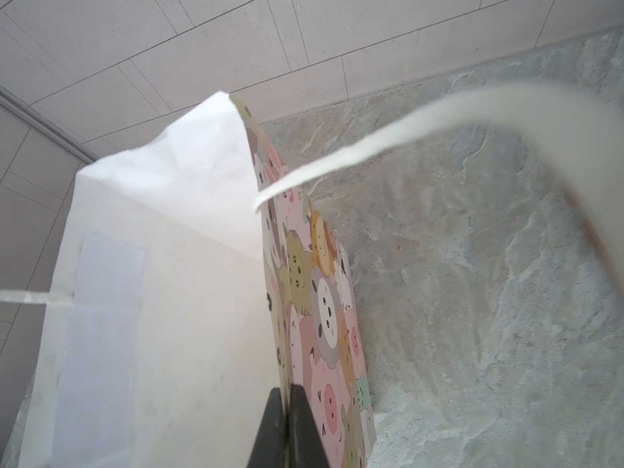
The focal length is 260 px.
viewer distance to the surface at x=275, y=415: 7.1cm.
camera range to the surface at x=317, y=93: 57.3cm.
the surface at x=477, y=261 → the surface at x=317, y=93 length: 42.3cm.
